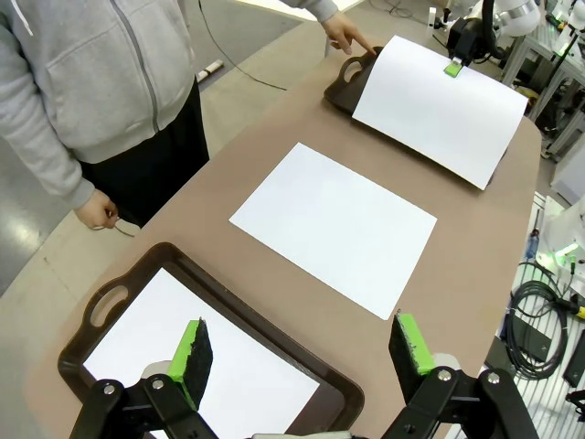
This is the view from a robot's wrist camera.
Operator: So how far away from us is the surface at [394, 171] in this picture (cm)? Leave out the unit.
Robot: 60.8
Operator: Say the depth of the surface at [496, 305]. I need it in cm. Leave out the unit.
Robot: 49.9
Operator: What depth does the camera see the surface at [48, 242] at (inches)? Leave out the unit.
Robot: 58.8
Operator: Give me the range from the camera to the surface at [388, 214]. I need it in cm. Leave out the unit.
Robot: 56.5
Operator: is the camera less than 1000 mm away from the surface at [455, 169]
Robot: Yep
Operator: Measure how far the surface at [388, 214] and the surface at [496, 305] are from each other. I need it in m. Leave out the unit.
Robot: 0.259
